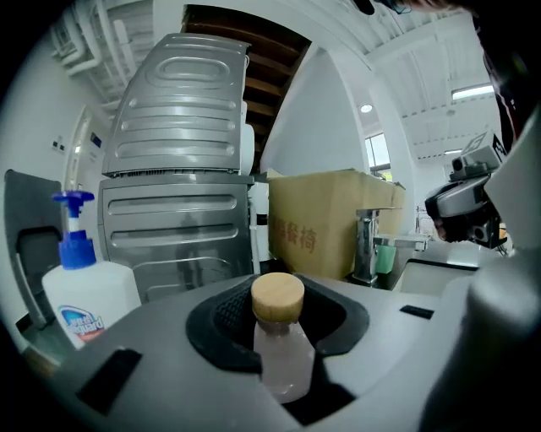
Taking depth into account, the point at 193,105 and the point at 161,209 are thirty-six centimetres apart.
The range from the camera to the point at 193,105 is thirty-one centimetres.
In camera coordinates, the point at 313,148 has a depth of one hundred thirteen centimetres.
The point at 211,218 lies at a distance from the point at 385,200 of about fifty-seven centimetres.
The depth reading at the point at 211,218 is thirty-seven centimetres.
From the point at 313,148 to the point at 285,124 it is sixty-nine centimetres.
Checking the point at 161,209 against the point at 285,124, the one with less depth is the point at 161,209.
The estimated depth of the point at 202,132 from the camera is thirty-four centimetres.
